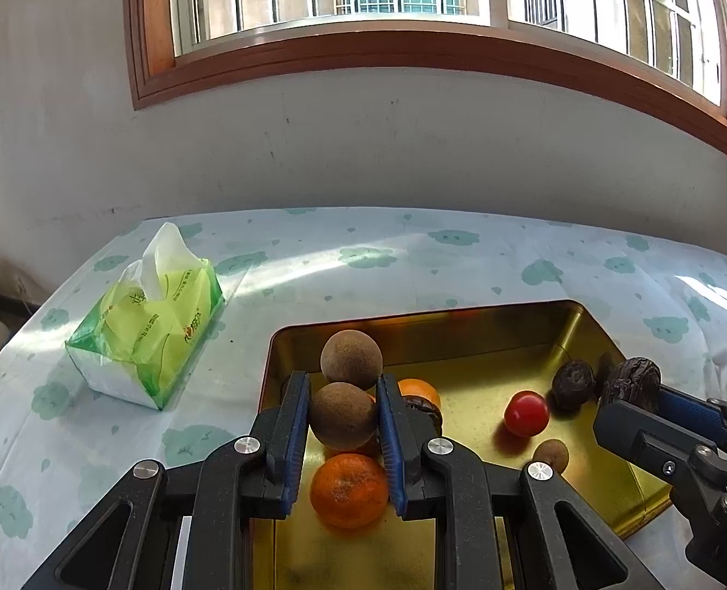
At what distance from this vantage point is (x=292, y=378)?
113 mm

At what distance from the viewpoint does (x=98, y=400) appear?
20.9 centimetres

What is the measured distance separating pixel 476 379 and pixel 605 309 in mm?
192

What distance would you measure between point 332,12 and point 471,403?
0.815 metres

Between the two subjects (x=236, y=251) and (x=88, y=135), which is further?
(x=88, y=135)

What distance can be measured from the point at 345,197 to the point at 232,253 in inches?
11.37

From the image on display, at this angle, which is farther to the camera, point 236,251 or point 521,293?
point 236,251

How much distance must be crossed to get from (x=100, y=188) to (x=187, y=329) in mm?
788

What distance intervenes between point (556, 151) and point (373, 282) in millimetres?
448

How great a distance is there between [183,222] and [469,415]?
19.79 inches

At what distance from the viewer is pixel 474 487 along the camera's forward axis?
0.212ft

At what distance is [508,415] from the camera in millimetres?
190

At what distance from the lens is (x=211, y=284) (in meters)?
0.282

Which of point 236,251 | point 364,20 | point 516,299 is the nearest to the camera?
point 516,299

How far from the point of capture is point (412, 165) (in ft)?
1.846

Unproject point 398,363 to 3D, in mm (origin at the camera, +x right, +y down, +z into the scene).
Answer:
(26, 51, 247)

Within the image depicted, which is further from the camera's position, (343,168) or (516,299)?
(343,168)

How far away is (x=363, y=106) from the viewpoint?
51.3 cm

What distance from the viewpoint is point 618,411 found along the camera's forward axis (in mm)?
91

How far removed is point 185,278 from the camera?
249 millimetres

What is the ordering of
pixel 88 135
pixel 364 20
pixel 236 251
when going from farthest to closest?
pixel 88 135 > pixel 364 20 > pixel 236 251

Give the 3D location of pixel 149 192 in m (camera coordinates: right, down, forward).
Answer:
(-0.514, -0.250, 0.665)

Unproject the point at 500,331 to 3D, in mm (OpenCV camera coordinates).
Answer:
(105, 28, 240)
